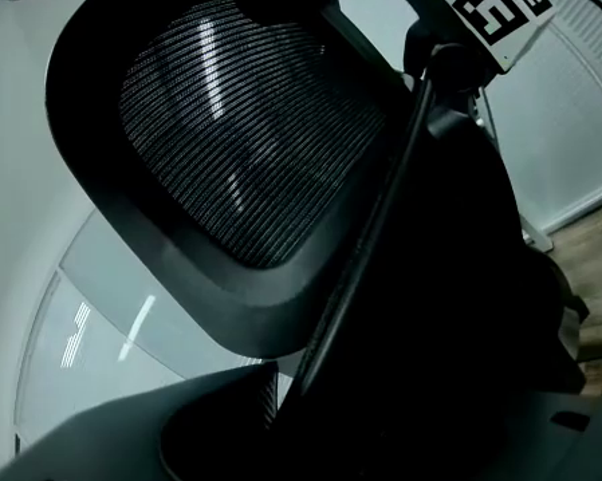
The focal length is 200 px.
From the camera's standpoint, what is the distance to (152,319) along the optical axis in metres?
0.820

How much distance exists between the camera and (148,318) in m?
0.819

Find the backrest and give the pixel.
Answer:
(239,150)

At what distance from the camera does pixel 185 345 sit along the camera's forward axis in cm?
79.2

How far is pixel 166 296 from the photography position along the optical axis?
87.4cm
